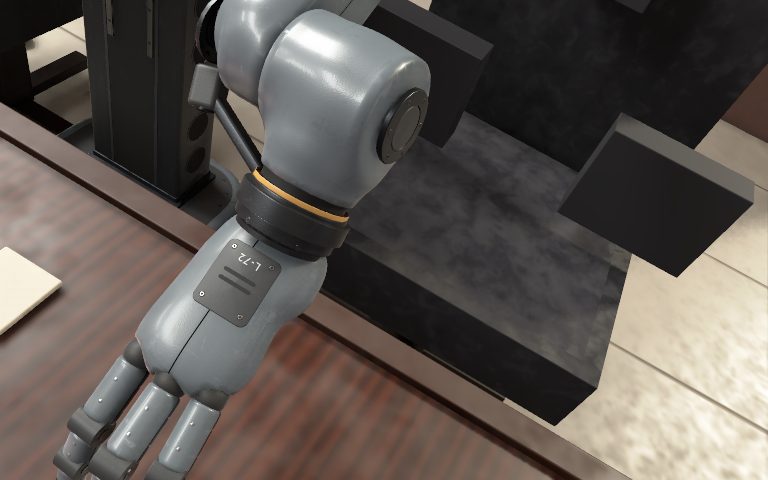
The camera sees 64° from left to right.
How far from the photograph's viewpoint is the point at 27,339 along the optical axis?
48.4 cm

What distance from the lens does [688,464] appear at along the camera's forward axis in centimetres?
151.0

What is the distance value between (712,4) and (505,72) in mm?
350

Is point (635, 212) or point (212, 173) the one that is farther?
point (212, 173)

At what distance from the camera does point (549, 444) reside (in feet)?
1.78

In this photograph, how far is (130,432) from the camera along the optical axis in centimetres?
31.3

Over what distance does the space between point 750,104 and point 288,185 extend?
2919 mm

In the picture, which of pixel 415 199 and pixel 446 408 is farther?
pixel 415 199

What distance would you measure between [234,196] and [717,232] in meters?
0.92

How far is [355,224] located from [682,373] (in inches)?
47.59

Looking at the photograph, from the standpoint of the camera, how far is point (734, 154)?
2588mm

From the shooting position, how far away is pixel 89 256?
0.55m

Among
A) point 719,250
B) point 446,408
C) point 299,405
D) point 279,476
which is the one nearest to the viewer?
point 279,476

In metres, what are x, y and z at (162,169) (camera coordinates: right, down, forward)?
(-0.437, -0.139, 1.217)

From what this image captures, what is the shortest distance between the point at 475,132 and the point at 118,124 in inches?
27.25

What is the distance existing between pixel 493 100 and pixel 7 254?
0.91 meters

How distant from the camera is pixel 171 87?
1066 millimetres

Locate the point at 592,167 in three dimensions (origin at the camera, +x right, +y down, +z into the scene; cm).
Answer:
(32.2, -11.2, 95.3)

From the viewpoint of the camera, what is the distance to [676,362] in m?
1.72

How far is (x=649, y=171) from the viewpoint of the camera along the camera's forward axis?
36.08 inches

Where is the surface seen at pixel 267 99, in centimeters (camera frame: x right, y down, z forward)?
(-6.1, -7.3, 32.3)

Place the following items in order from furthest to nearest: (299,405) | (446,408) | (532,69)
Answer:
1. (532,69)
2. (446,408)
3. (299,405)

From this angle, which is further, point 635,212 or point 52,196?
point 635,212
